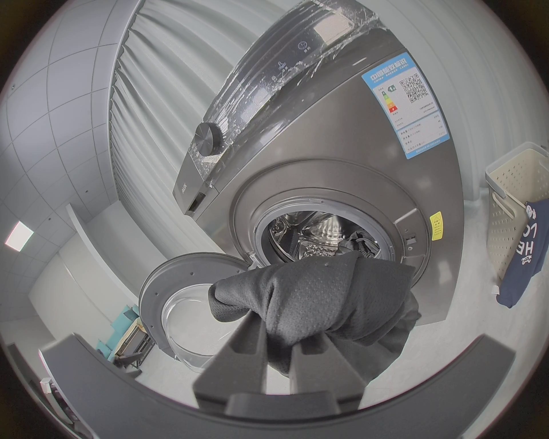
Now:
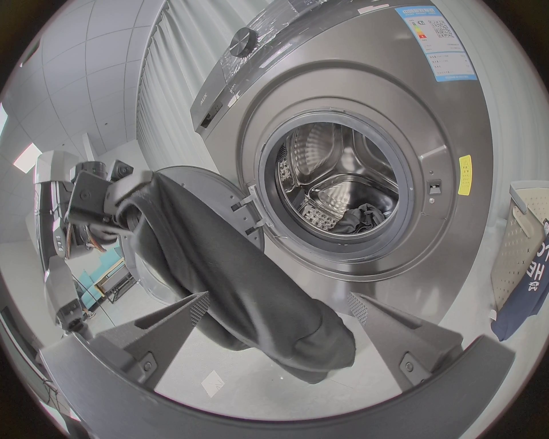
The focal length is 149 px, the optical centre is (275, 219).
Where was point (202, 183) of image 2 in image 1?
[209, 268]
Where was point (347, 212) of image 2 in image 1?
[341, 244]
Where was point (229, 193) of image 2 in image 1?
[235, 268]
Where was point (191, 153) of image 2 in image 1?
[178, 209]
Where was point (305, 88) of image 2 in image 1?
[281, 181]
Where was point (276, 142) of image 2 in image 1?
[266, 225]
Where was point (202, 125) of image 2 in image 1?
[190, 210]
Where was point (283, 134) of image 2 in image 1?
[271, 220]
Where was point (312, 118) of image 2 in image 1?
[295, 207]
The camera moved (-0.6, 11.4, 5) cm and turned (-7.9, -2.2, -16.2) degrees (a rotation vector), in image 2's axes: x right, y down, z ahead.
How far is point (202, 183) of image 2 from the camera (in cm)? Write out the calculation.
In image 1: (209, 268)
Lens distortion: too large to triangulate
Depth by eye: about 33.7 cm
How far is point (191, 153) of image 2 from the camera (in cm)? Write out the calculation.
In image 1: (178, 209)
Lens distortion: too large to triangulate
Depth by eye: about 138.5 cm
